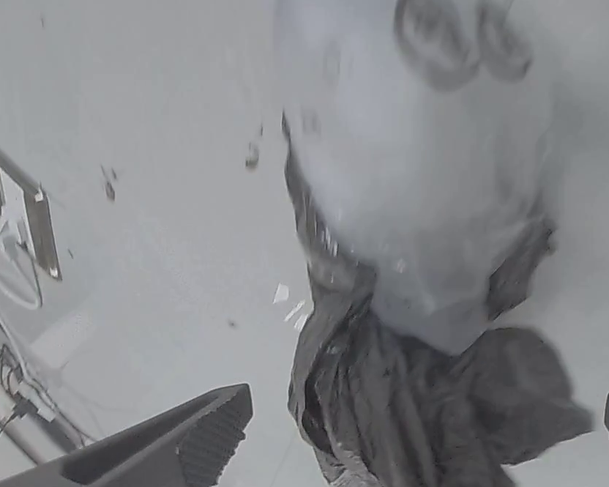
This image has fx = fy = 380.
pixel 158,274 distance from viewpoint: 11.6 inches
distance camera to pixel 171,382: 15.5 inches
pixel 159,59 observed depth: 7.7 inches
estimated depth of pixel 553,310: 6.3 inches
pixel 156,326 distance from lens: 13.4 inches
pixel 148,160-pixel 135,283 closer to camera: pixel 148,160
